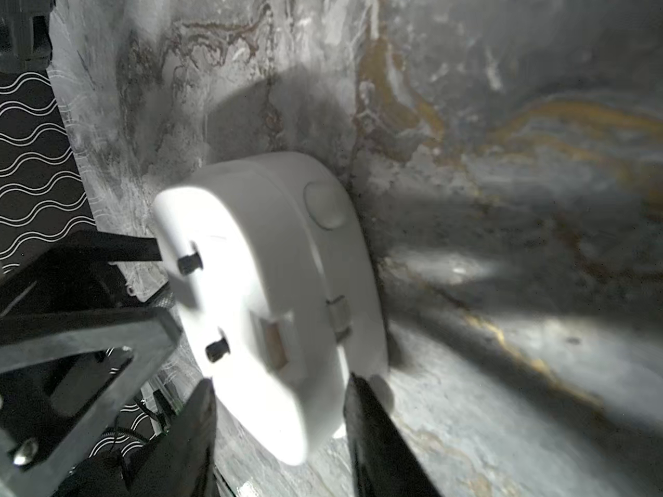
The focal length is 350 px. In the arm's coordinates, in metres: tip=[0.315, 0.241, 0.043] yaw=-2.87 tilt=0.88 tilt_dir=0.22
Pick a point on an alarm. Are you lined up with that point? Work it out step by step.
Alarm: at (271, 301)
Spot straight below the gripper: (287, 399)
Offset right in the image ≈ -0.009 m
Offset up in the image ≈ 0.025 m
Image right, in the arm's axes = (cos(yaw), sin(yaw)) = (cos(-2.87), sin(-2.87)) = (-0.963, -0.268)
Image up, in the arm's axes = (-sin(yaw), cos(yaw)) = (0.268, -0.963)
Move = offset right × image right + offset up × image up = -0.009 × (-0.963, -0.268) + 0.025 × (0.268, -0.963) = (0.015, -0.022) m
Goal = tip + move = (0.315, 0.241) + (0.015, -0.022) = (0.330, 0.219) m
Distance to move = √(0.015² + (-0.022)²) = 0.027 m
Lined up (within 0.02 m)? 0.027 ≥ 0.02, so no
